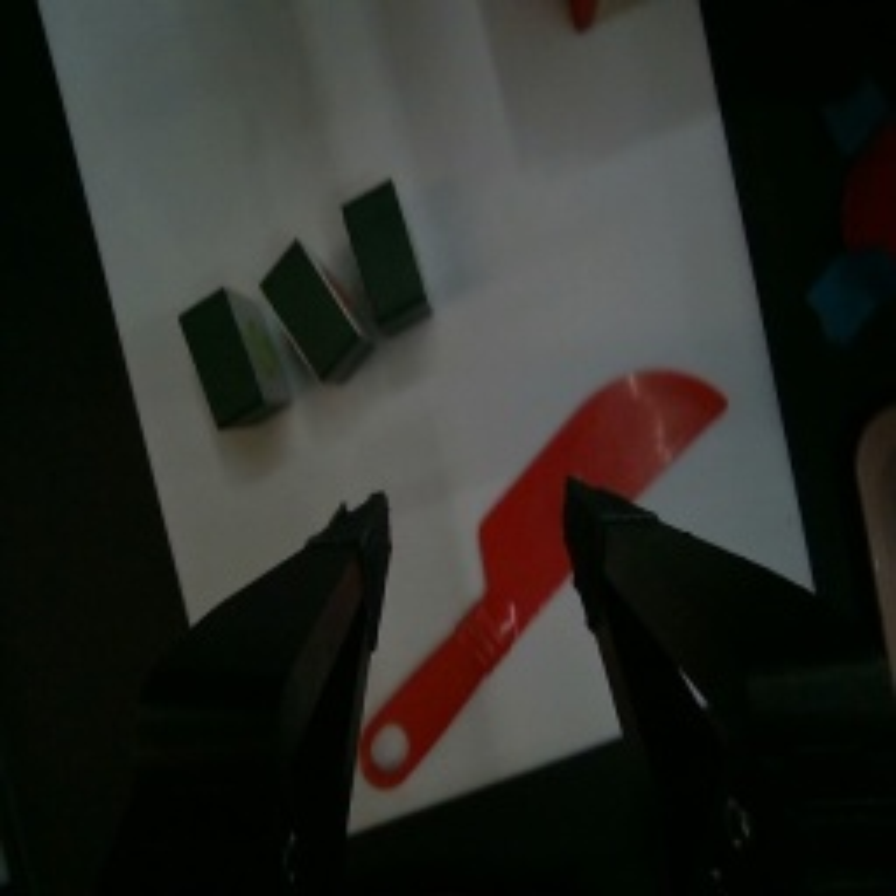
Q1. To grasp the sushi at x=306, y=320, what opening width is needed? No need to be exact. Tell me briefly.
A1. Maybe 2 cm.

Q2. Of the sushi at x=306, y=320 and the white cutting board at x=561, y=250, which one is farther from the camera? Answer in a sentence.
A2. That would be the white cutting board.

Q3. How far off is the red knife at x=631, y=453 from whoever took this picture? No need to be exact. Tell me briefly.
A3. 24 cm from the camera.

